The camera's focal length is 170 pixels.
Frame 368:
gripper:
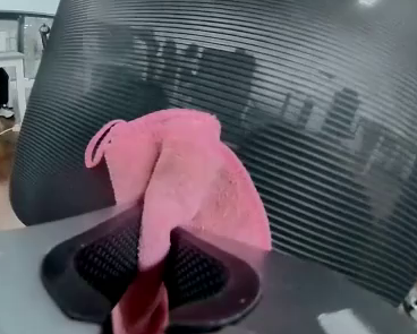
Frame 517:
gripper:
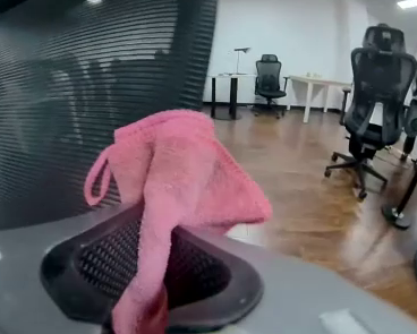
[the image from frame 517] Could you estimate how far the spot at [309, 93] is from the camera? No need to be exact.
262 cm.

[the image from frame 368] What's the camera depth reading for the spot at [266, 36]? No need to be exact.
9 cm.

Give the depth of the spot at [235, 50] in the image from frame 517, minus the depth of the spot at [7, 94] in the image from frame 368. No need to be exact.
172 cm.

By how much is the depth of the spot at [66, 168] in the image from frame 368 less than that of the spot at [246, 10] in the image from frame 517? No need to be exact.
234 cm.

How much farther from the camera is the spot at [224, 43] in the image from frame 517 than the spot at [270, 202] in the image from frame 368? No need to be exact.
272 cm.

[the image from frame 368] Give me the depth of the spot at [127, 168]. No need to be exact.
10 cm.

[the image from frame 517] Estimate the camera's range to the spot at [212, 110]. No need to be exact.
306 cm.

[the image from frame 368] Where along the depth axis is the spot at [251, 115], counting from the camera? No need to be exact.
10 cm.

